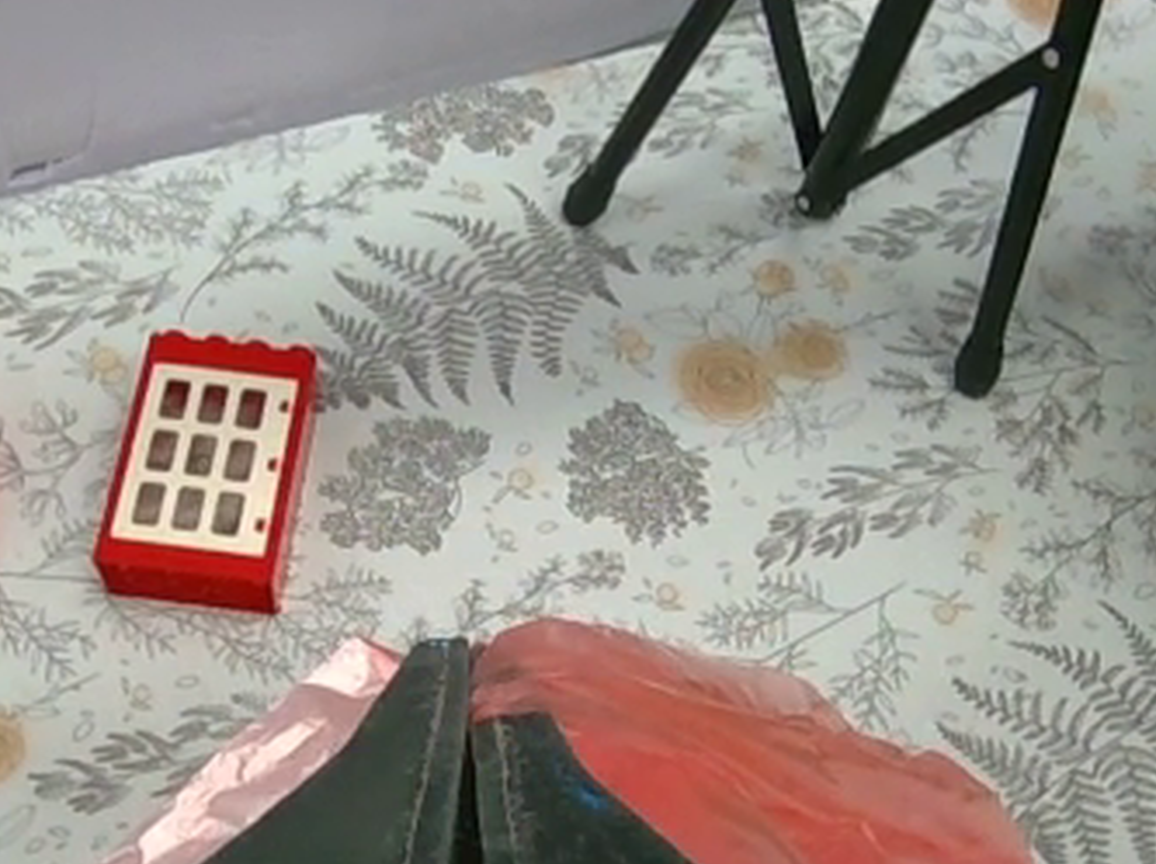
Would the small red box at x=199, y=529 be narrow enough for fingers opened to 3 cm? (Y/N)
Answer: N
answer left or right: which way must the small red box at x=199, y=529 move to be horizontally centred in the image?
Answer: right
